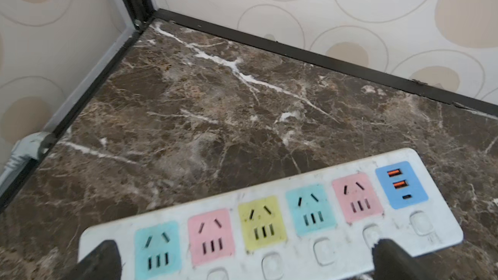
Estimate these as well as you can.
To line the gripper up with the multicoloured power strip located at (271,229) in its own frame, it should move 23 mm right and 86 mm down.
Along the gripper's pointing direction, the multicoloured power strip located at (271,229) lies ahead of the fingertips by 83 mm.
